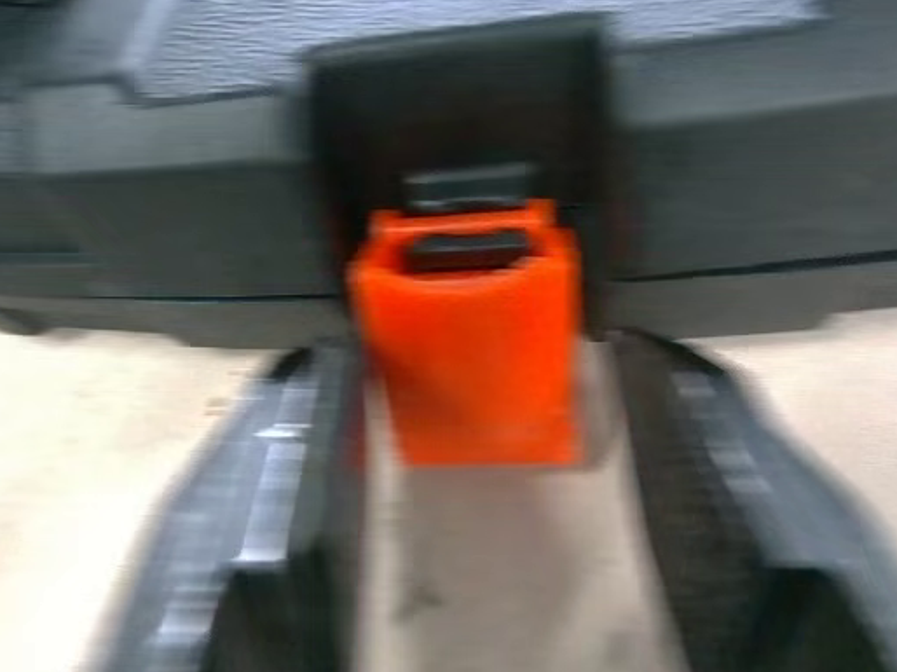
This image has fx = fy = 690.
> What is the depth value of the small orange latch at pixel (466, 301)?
Approximately 7.9 centimeters.
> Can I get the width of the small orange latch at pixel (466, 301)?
Something like 2.7 centimeters.
